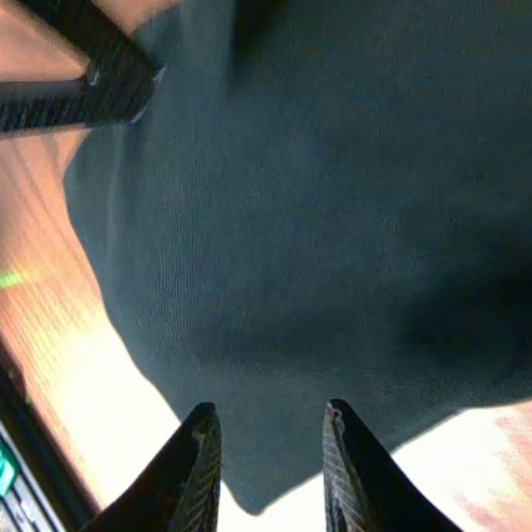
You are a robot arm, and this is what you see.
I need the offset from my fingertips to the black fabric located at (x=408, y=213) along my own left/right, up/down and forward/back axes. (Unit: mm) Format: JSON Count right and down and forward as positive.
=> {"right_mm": 44, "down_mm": -22, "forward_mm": 74}
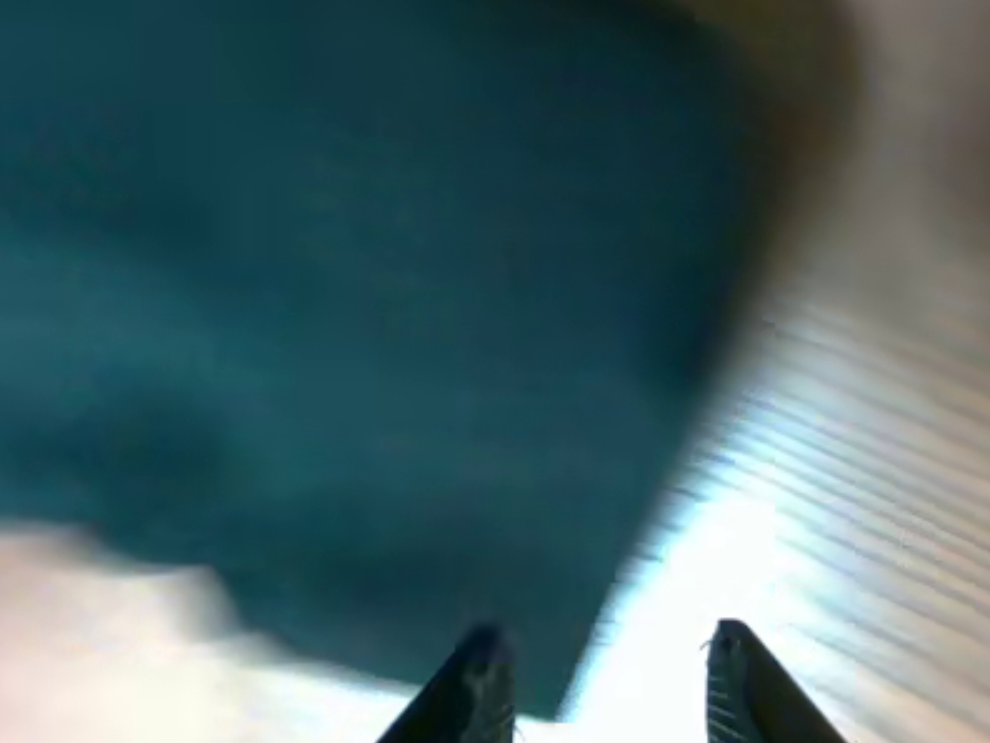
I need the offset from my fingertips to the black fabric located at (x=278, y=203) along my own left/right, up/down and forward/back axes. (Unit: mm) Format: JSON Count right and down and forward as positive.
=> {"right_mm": -76, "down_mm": -33, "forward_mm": 115}
